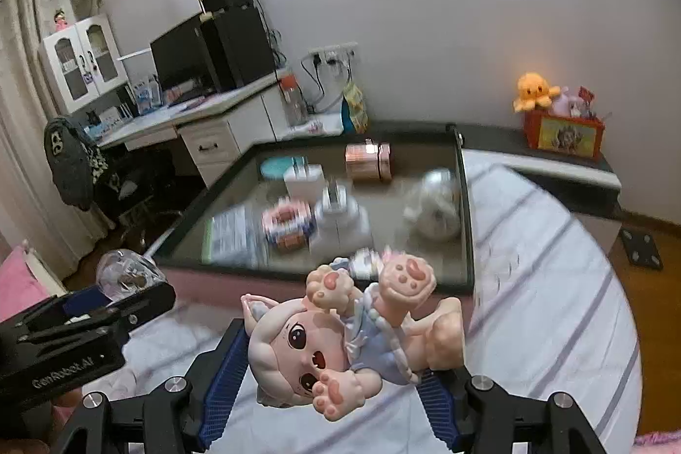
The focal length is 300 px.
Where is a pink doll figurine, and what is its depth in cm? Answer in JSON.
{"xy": [327, 348], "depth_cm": 8.8}
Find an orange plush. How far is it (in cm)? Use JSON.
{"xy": [533, 89], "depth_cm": 79.2}
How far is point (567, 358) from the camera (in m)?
0.15
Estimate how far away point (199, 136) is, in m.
1.13
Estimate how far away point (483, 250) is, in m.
0.25
